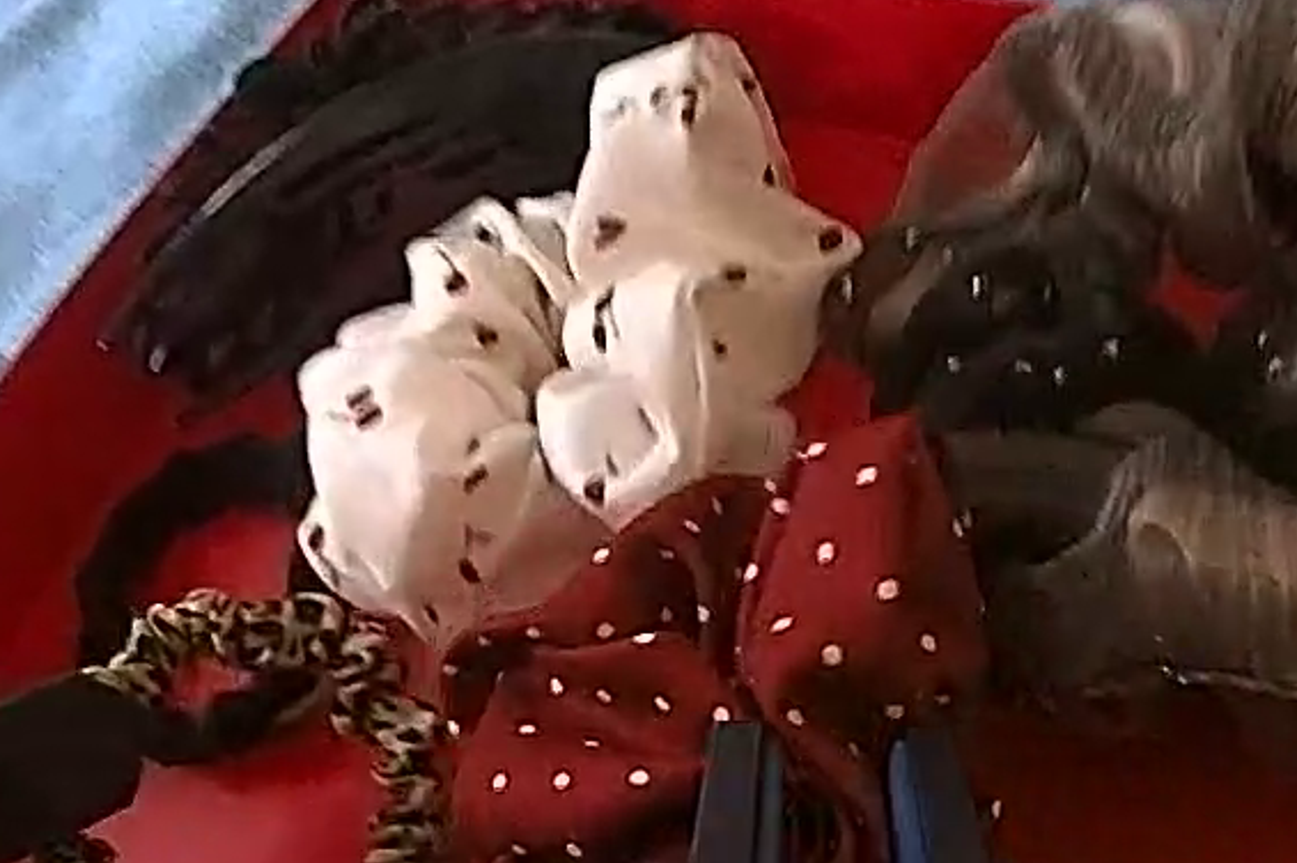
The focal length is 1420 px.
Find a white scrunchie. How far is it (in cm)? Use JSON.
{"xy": [577, 359], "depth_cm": 16.4}
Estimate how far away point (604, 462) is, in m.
0.16
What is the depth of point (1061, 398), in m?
0.14
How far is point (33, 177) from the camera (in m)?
0.31
